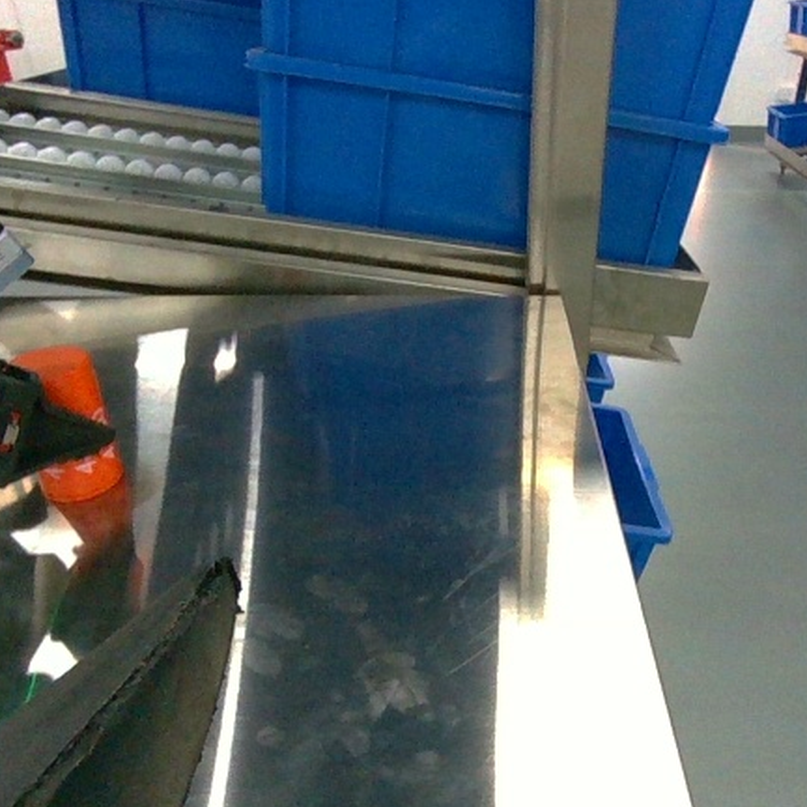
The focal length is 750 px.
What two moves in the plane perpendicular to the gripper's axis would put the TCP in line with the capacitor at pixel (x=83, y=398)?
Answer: It's 23 centimetres to the left and 14 centimetres down in the gripper's frame.
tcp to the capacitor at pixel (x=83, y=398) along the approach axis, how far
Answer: Around 29 centimetres to go.
